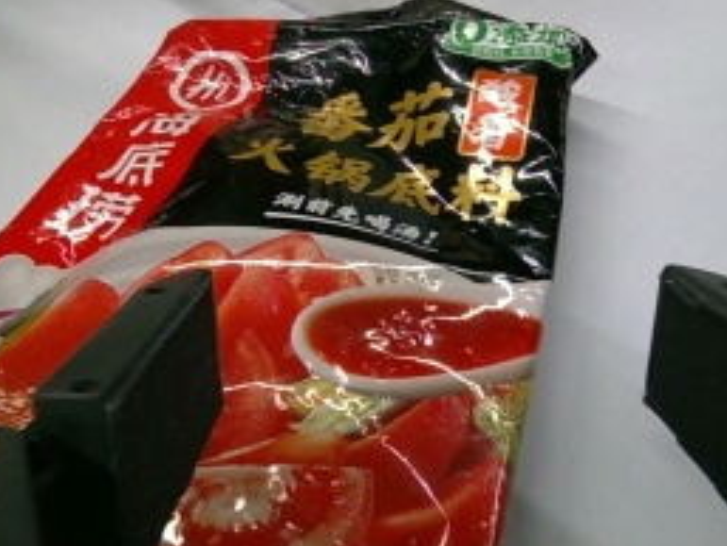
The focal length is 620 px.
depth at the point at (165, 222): 15.2 cm.
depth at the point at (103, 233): 15.8 cm.
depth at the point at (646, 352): 15.0 cm.
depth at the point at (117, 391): 6.4 cm.
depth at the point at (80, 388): 6.5 cm.
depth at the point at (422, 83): 17.8 cm.
